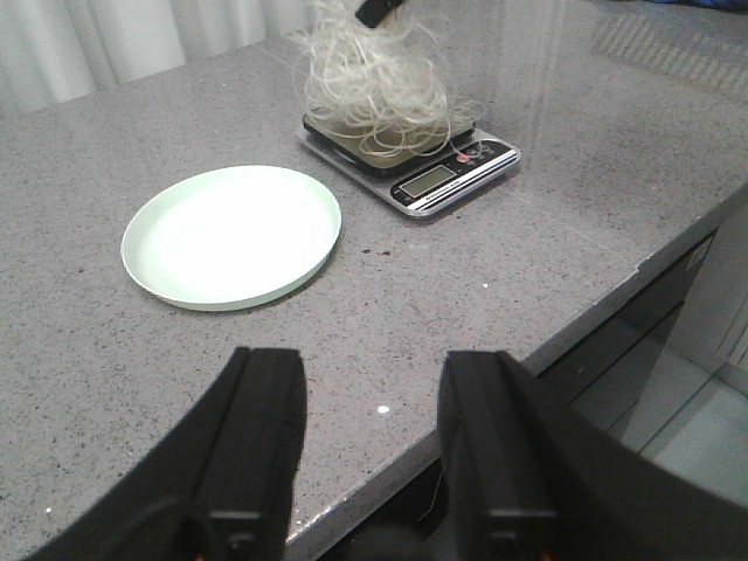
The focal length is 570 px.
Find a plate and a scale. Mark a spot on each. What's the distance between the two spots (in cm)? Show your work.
Plate: pixel (231, 239), depth ≈ 50.1 cm
Scale: pixel (422, 186), depth ≈ 52.0 cm
Offset across the image ≈ 17.5 cm
Depth offset = 52.0 − 50.1 = 1.9 cm
Straight-line distance = √(offset across the image² + depth offset²) = √(17.5² + 1.9²) = 17.6 cm
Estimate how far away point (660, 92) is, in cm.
68.2
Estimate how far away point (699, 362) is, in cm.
136.1
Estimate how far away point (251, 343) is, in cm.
42.0
